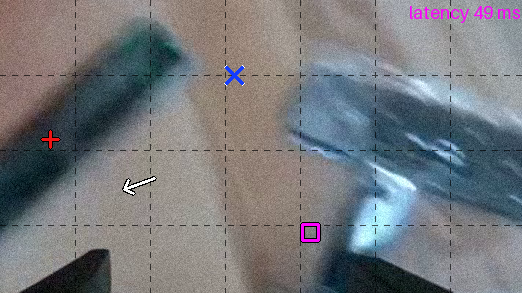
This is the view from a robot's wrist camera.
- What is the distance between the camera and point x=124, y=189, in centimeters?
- 17 cm.
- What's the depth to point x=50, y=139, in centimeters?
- 18 cm.
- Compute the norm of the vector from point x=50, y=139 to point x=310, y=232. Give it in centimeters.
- 10 cm.
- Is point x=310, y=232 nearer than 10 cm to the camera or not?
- No.
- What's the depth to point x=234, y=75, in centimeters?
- 18 cm.
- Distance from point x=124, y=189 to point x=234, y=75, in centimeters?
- 6 cm.
